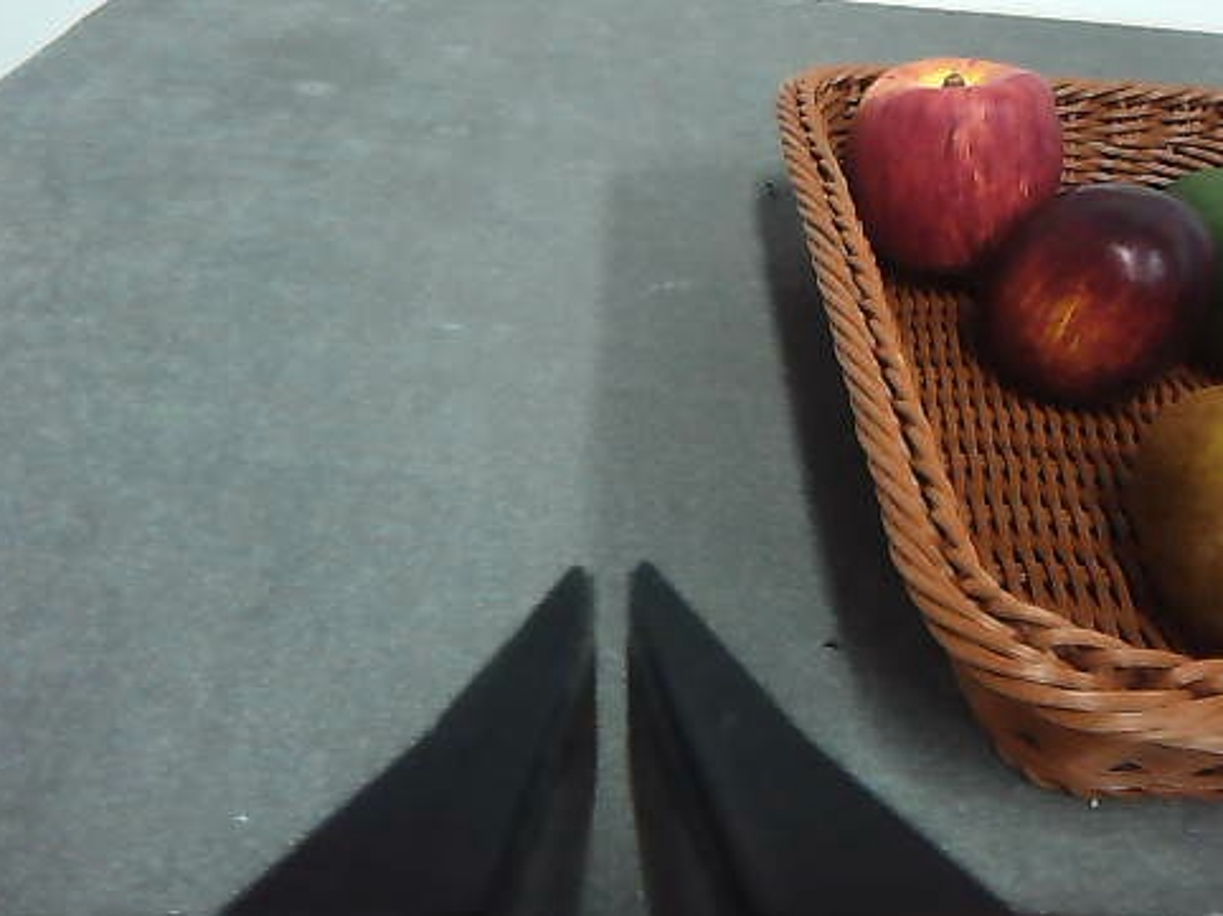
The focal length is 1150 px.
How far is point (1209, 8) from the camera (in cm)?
71.5
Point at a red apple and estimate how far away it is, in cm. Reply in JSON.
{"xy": [957, 138], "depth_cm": 36.3}
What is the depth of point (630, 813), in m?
0.234
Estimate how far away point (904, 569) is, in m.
0.215
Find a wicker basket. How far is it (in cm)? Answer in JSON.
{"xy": [995, 485], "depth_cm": 31.2}
